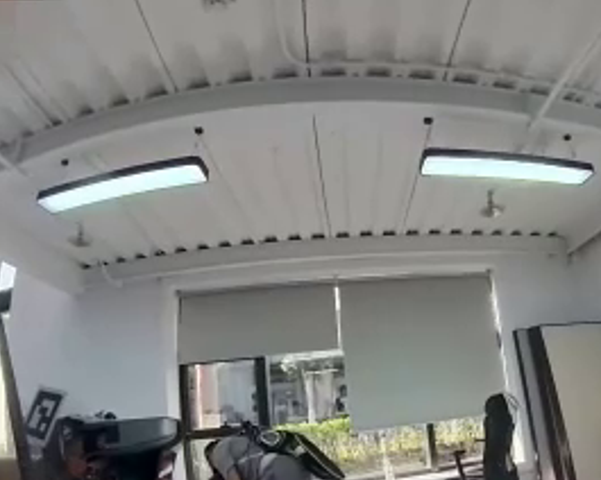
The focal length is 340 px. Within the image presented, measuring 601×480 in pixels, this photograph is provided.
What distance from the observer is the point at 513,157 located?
6.160 ft

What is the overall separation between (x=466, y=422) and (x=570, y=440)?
45.96 inches

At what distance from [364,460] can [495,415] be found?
1.526 metres

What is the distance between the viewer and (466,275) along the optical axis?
3616 millimetres

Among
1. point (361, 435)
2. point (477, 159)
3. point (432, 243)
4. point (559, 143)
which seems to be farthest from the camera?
point (432, 243)

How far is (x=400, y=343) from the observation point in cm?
337.5

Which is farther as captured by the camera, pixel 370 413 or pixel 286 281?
pixel 286 281

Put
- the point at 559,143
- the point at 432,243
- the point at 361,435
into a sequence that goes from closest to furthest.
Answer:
the point at 559,143
the point at 361,435
the point at 432,243

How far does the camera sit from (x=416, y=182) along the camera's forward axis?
2.805 m

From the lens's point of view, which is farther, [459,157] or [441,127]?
[441,127]

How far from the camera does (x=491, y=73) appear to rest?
1.795 metres

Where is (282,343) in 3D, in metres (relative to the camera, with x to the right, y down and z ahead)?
(-0.221, 1.041, 3.603)

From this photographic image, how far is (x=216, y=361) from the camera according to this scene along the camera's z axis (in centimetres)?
365.3

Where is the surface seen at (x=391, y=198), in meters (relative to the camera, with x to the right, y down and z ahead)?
(0.759, -0.384, 3.043)

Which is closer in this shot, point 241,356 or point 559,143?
point 559,143

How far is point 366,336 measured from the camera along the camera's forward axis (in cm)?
347.2

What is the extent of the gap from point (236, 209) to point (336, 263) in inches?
45.01

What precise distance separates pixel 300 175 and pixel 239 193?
53.5 centimetres

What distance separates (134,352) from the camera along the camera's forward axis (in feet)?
12.012

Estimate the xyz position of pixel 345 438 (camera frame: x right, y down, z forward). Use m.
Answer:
(0.346, 1.952, 3.093)

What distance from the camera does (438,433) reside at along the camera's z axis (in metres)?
2.929

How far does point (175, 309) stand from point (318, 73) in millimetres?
2940

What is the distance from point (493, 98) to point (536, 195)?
4.736ft
